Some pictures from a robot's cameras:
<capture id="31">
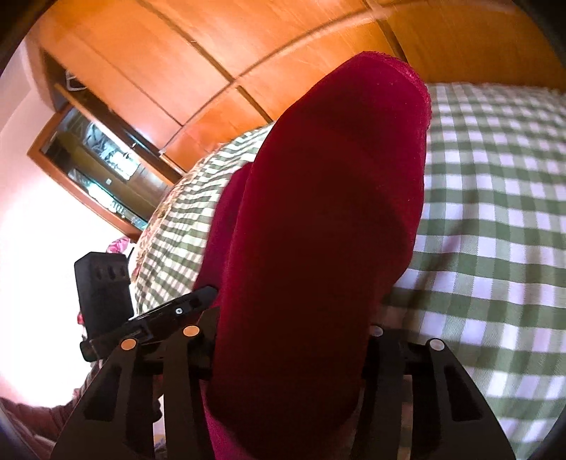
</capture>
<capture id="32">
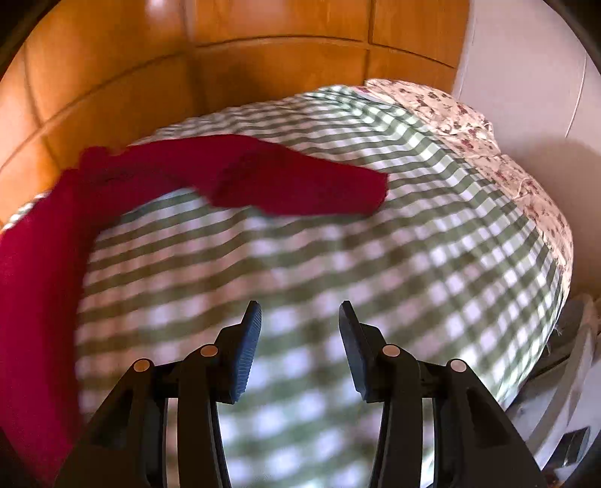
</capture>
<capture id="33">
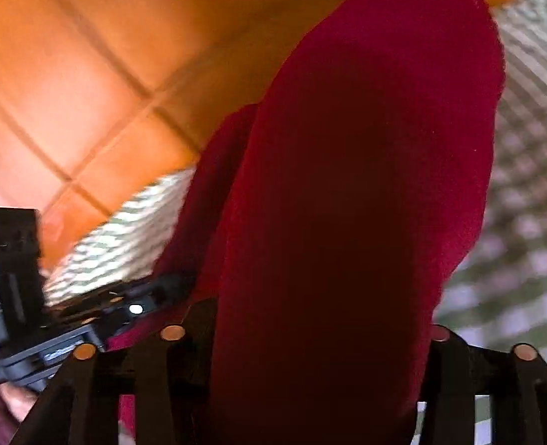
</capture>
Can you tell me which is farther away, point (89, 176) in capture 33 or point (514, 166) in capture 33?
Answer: Point (89, 176) in capture 33
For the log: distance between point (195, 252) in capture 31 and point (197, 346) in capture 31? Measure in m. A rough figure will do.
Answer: 0.31 metres
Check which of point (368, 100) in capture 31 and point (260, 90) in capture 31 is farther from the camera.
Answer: Point (260, 90) in capture 31
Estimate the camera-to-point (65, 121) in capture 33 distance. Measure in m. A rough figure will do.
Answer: 0.54 metres
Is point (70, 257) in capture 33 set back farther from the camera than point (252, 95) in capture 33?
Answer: Yes
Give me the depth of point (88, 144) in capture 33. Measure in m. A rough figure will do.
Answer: 0.59 metres
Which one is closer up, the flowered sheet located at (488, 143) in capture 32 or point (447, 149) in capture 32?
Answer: Point (447, 149) in capture 32
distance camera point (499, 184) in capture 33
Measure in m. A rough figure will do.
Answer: 0.18 metres
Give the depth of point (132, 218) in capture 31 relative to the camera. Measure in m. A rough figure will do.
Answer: 2.68 metres
